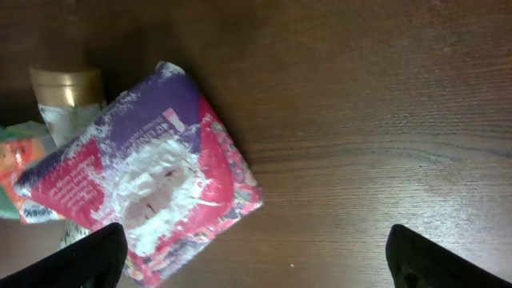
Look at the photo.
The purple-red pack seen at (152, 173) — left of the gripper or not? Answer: Yes.
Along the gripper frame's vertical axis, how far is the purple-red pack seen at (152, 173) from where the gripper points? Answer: Down: 0.8 inches.
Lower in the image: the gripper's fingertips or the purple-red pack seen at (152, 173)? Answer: The gripper's fingertips.
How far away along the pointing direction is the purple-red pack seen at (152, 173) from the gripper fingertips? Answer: Around 3.2 inches.
